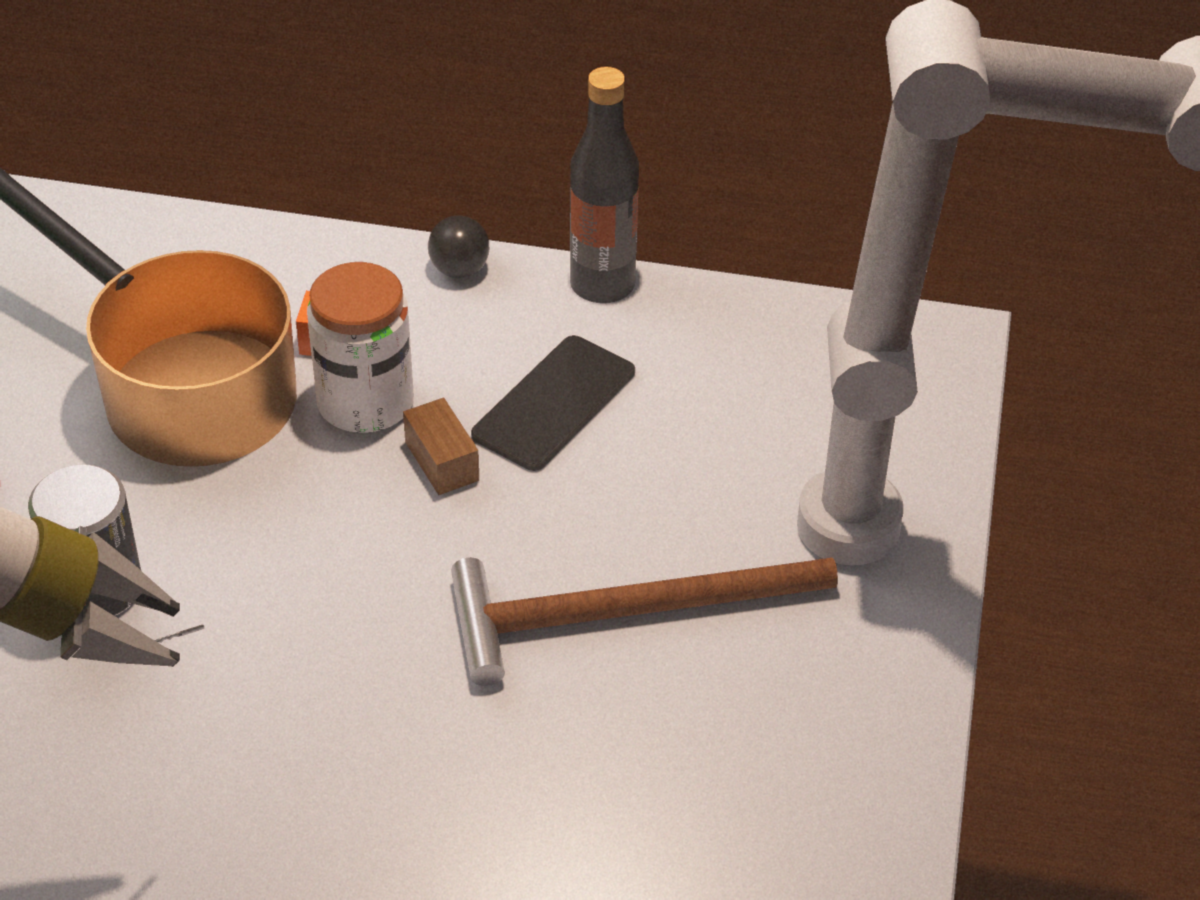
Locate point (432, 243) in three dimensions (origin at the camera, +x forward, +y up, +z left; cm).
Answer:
(206.6, 18.7, 15.1)

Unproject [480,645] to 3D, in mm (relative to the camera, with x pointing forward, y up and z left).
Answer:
(1768, -151, 92)

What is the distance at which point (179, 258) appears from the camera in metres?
1.975

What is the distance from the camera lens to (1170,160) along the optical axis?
370.4 cm

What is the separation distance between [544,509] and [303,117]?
199.1cm

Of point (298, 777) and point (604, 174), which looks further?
point (604, 174)

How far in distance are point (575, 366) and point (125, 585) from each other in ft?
1.871

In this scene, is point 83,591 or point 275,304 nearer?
point 83,591

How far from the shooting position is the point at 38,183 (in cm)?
218.0

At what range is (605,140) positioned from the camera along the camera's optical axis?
195.6 cm

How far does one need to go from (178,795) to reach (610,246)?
0.634 metres

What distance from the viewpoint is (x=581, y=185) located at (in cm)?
198.5

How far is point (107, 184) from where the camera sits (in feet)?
11.901

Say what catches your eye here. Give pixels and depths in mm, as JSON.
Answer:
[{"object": "ball", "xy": [458, 246], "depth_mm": 2055}, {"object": "bottle", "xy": [604, 197], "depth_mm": 1984}]

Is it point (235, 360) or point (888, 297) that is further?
point (235, 360)

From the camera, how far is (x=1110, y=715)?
2933mm

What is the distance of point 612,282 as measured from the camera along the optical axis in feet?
6.753

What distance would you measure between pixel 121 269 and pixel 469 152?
1.777m
